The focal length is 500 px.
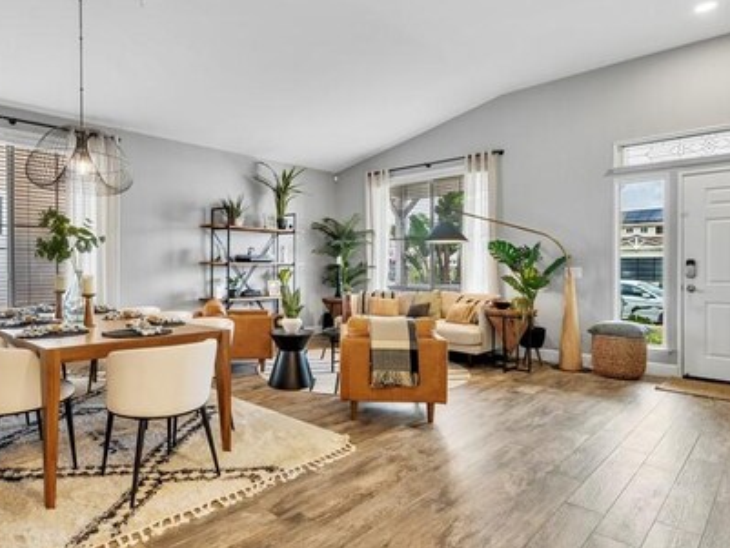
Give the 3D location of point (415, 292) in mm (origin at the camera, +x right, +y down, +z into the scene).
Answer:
(662, 255, 7313)

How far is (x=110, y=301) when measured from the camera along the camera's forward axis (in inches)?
205

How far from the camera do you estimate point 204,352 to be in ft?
8.35

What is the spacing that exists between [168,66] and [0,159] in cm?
203

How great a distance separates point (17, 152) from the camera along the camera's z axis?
4.63 meters

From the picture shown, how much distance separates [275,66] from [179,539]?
4.15 m

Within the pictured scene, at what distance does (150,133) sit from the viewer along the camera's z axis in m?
5.68

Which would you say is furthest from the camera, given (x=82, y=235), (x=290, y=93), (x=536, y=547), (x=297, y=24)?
(x=290, y=93)

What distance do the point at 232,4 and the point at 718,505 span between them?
4.25 metres

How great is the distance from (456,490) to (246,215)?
16.9ft

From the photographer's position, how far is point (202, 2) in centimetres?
355

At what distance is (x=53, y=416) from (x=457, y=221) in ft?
18.9

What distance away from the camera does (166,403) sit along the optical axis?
2434 mm

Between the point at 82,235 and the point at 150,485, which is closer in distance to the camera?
the point at 150,485

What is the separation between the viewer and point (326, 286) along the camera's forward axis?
821 cm

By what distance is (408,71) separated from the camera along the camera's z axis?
539 cm

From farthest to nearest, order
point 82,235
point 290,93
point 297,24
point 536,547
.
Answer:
1. point 290,93
2. point 297,24
3. point 82,235
4. point 536,547

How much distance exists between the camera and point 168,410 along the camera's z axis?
244cm

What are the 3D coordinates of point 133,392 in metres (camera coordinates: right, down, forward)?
(-1.16, 0.59, 2.35)

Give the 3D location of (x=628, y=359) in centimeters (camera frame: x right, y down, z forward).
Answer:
(254, 84, 540)

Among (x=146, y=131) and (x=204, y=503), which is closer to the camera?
(x=204, y=503)

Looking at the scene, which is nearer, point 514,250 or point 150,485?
point 150,485

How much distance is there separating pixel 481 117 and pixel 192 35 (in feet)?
13.4
